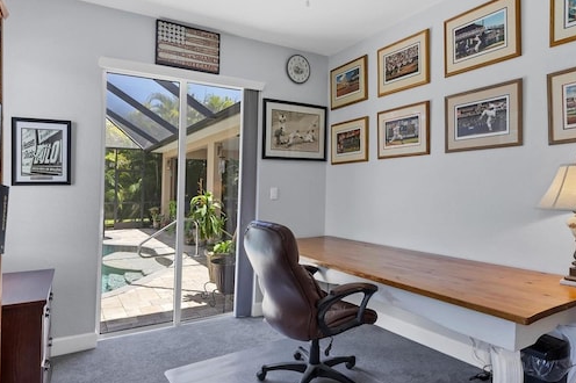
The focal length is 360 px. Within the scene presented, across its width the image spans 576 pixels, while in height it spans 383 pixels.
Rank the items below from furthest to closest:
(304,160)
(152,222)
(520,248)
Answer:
(304,160), (152,222), (520,248)

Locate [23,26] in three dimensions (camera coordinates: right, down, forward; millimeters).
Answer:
(-1887, -1180, 2432)

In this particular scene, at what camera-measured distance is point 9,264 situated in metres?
2.40

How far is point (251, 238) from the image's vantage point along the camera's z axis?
2.10 metres

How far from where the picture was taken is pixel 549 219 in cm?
229

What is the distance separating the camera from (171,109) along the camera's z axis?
124 inches

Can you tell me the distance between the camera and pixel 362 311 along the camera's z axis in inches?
84.9

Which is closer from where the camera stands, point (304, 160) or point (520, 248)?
point (520, 248)

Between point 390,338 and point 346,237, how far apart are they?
102cm

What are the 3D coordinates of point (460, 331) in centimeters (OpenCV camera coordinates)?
(82, 67, 180)

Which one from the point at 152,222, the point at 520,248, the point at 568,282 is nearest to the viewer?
the point at 568,282

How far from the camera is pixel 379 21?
316 centimetres

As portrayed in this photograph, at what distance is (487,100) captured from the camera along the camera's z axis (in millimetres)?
2576

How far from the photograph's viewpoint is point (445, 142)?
9.30ft

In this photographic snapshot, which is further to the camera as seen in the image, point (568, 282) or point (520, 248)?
point (520, 248)

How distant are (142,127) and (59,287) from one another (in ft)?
4.66

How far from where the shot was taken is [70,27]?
2603 millimetres

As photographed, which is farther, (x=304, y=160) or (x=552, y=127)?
(x=304, y=160)

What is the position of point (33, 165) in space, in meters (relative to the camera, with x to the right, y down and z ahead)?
(-1.84, -0.19, 2.46)

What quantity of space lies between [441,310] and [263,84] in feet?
8.26

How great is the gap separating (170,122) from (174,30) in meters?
0.78

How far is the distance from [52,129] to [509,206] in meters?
3.22

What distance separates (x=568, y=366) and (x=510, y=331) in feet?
2.61
